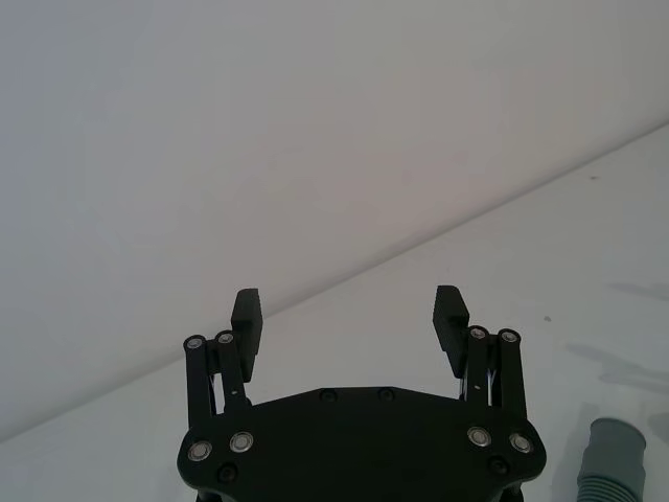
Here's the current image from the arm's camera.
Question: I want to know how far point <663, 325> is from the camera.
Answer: That's 28.4 cm.

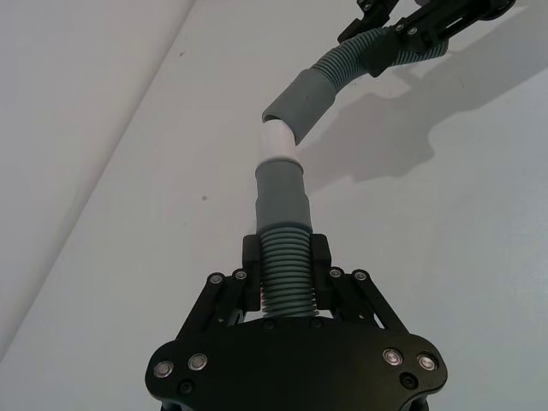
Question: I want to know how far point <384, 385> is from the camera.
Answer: That's 8.4 cm.

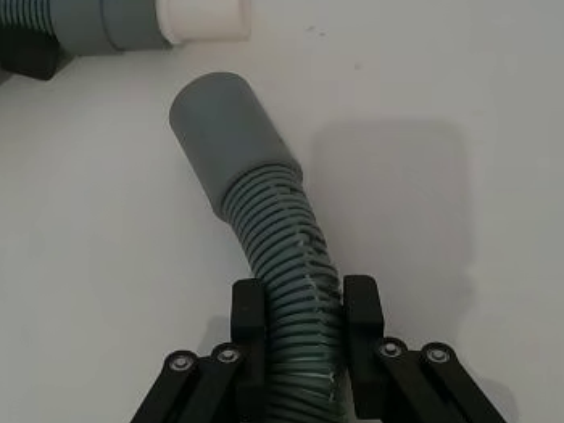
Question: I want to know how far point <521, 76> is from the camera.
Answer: That's 19.1 cm.

